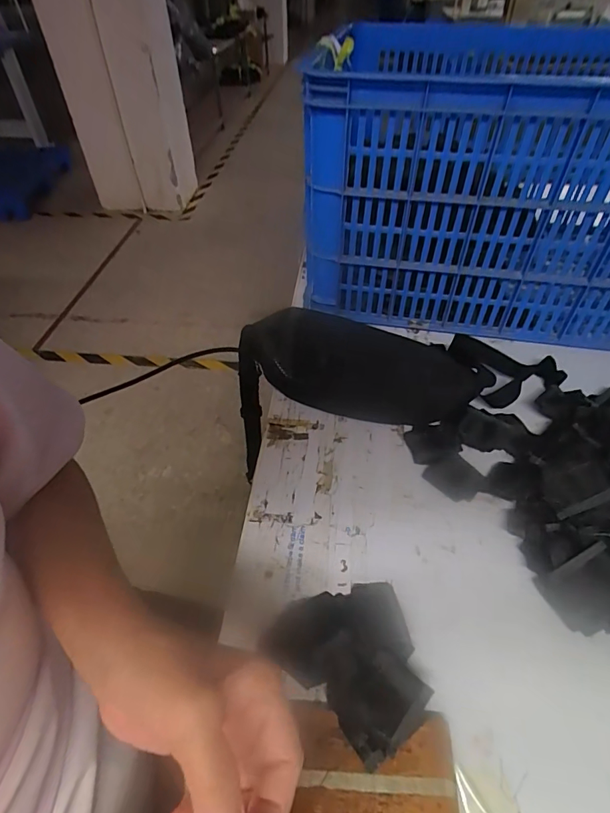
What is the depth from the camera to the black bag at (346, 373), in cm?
54.1
